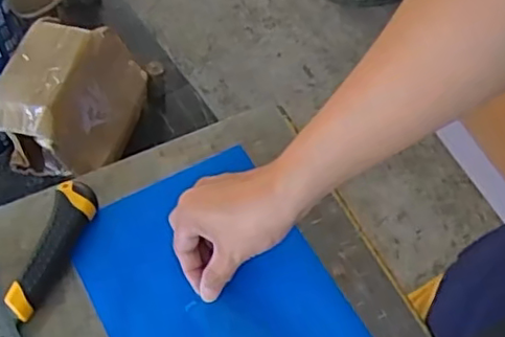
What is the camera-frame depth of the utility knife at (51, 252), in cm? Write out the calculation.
Edges: (85, 184), (17, 324)
True size parallel to the image plane ~ 14.1 cm
Apparent size = sqrt((85 - 17)**2 + (324 - 184)**2) = 156 px
Focal length ~ 640 px
Distance = focal length * true size / apparent size = 640 * 14.1 / 156 = 57.8 cm
